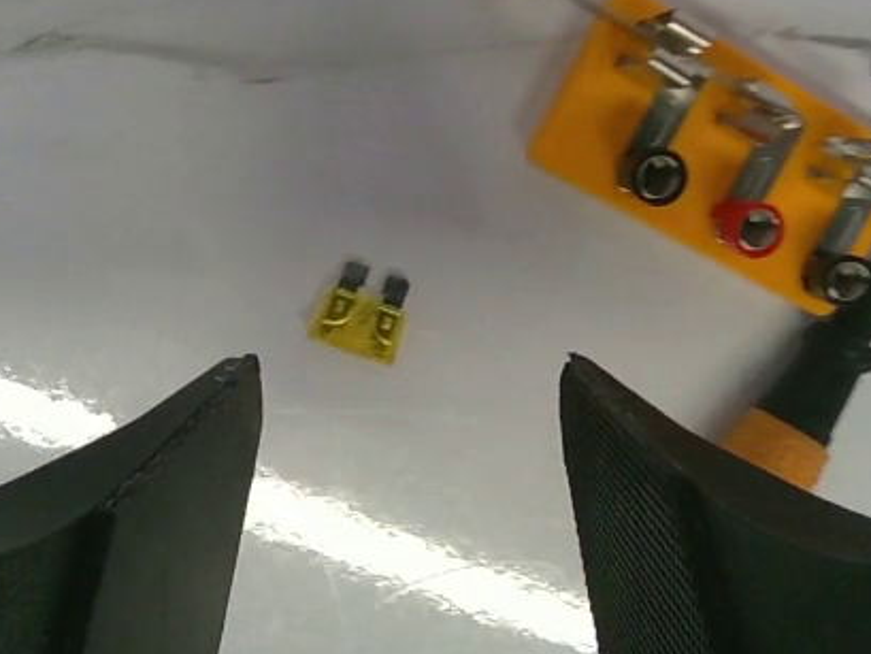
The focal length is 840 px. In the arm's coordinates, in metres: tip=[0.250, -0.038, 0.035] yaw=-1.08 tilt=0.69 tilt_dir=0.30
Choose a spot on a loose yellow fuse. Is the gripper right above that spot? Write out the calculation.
Loose yellow fuse: at (363, 314)
Where the gripper would land: (359, 324)
Gap right in the picture ≈ 0.000 m
Gap up in the picture ≈ 0.002 m
Picture right, in the arm's axes = (cos(yaw), sin(yaw)) = (cos(-1.08), sin(-1.08)) = (0.471, -0.882)
Picture up, in the arm's axes = (-sin(yaw), cos(yaw)) = (0.882, 0.471)
Move = gap right * picture right + gap up * picture up = 0.000 * (0.471, -0.882) + 0.002 * (0.882, 0.471) = (0.002, 0.001) m
Goal = tip + move = (0.250, -0.038) + (0.002, 0.001) = (0.252, -0.037) m
Length of the move = sqrt(0.002^2 + 0.001^2) = 0.002 m
Lined up (within 0.02 m)? 0.002 < 0.02, so yes
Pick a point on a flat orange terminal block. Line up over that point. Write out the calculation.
Flat orange terminal block: at (716, 150)
Where the gripper would land: (359, 324)
Gap right in the picture ≈ 0.073 m
Gap up in the picture ≈ 0.036 m
Picture right, in the arm's axes = (cos(yaw), sin(yaw)) = (cos(-1.08), sin(-1.08)) = (0.471, -0.882)
Picture up, in the arm's axes = (-sin(yaw), cos(yaw)) = (0.882, 0.471)
Move = gap right * picture right + gap up * picture up = 0.073 * (0.471, -0.882) + 0.036 * (0.882, 0.471) = (0.066, -0.047) m
Goal = tip + move = (0.250, -0.038) + (0.066, -0.047) = (0.316, -0.085) m
Length of the move = sqrt(0.066^2 + (-0.047)^2) = 0.081 m
Already lined up (within 0.02 m)? 0.081 >= 0.02, so no
